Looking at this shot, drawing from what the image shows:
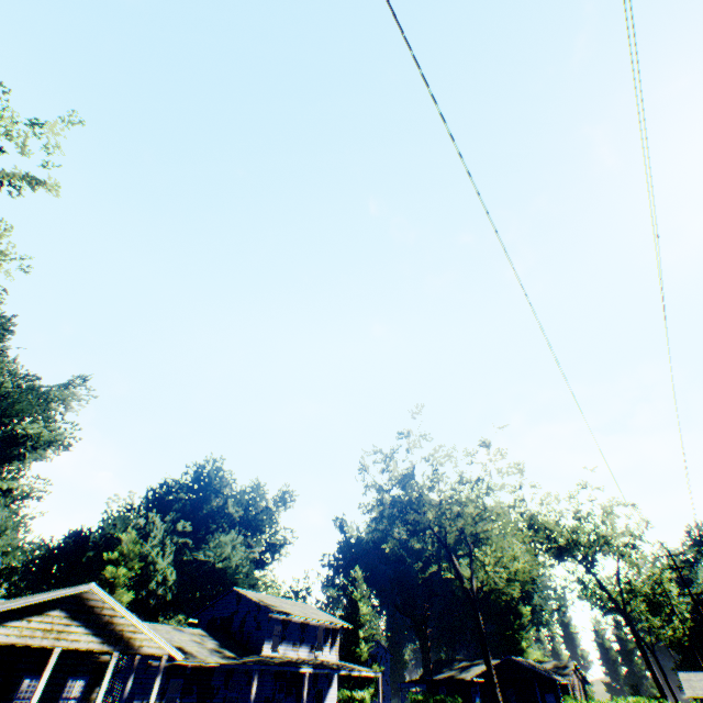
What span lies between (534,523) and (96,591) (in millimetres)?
55178

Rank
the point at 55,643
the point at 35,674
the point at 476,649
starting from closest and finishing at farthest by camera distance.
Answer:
the point at 55,643, the point at 35,674, the point at 476,649

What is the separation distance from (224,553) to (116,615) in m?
29.1

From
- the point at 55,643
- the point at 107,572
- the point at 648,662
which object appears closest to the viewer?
the point at 55,643

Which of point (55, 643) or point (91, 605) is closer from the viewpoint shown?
point (55, 643)

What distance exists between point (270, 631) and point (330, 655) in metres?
8.37

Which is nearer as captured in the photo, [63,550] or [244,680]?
[244,680]

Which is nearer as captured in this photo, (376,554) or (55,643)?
(55,643)

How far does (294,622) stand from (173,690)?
1169cm

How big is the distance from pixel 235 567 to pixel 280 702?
1629cm

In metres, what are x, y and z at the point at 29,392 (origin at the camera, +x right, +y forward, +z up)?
(-37.03, 40.38, -4.73)

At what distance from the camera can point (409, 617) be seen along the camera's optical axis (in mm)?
75562

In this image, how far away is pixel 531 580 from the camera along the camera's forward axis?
74250 millimetres

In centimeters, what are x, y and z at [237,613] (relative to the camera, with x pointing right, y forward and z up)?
(-1071, 3312, -2469)

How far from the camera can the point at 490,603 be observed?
2808 inches

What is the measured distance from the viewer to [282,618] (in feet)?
105

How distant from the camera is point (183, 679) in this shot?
2416cm

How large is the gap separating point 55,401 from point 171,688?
3331 centimetres

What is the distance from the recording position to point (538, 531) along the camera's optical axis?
52.1 metres

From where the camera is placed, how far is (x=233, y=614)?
3338 centimetres

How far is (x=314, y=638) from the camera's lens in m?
33.9

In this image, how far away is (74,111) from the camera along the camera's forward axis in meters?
15.7

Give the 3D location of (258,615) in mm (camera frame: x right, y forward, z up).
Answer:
(-8351, 31625, -23768)
